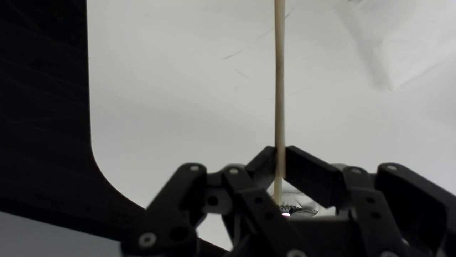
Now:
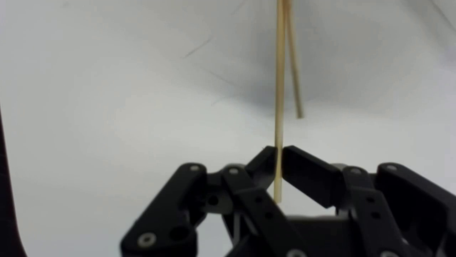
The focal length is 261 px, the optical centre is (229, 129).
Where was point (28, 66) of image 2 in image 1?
[111, 48]
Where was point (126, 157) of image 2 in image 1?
[170, 111]
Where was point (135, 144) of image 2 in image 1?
[178, 104]
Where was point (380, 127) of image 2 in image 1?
[327, 113]
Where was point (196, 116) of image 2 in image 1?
[219, 93]
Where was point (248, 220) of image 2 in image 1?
on the gripper
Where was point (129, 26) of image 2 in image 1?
[186, 35]
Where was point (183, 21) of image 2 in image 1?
[221, 39]
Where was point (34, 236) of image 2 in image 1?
[99, 150]
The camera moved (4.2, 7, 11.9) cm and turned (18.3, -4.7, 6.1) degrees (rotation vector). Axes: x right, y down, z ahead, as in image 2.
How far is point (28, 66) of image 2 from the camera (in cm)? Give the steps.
Match in image 1: (111, 48)
Lens distortion: small
Without the rotation = (111, 48) rotated by (-18.3, 4.7, -6.1) degrees = (137, 146)
Parallax in x = 137 − 28 = 109 px
Pixels from centre = 137 − 229 = -92 px
Depth = (focal length × move right − pixels from centre × move ahead) ÷ parallax = (261 × 4.2 − (-92) × 11.9) ÷ 109 = (1096.2 − (-1094.8)) ÷ 109 = 2191 ÷ 109 = 20.1 cm
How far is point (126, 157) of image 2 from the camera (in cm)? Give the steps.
Match in image 1: (170, 111)
Lens distortion: small
Without the rotation = (170, 111) rotated by (-18.3, 4.7, -6.1) degrees = (194, 201)
Parallax in x = 194 − 126 = 68 px
Pixels from centre = 194 − 229 = -35 px
Depth = (focal length × move right − pixels from centre × move ahead) ÷ parallax = (261 × 4.2 − (-35) × 11.9) ÷ 68 = (1096.2 − (-416.5)) ÷ 68 = 1512.7 ÷ 68 = 22.2 cm
